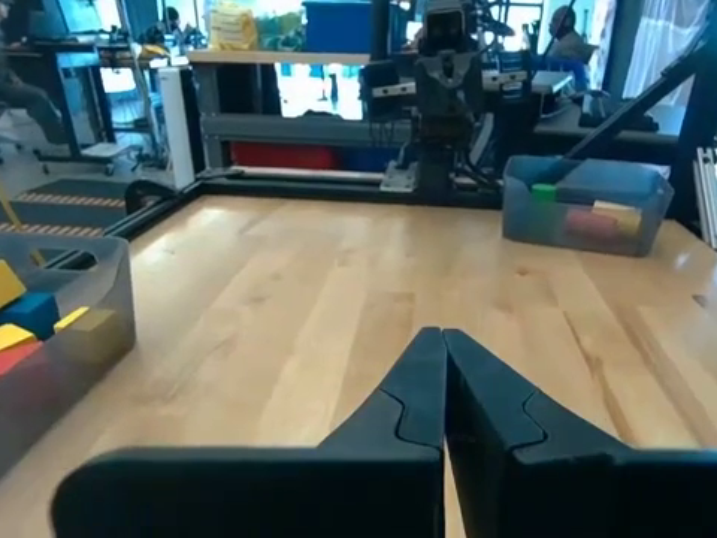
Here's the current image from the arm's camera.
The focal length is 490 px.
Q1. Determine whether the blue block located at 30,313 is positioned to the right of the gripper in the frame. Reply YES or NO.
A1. NO

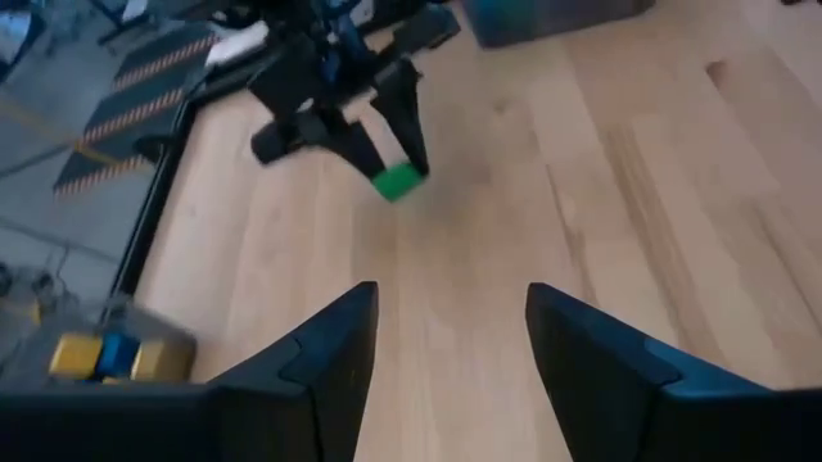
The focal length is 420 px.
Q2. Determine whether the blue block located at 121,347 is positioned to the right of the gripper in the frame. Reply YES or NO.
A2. NO

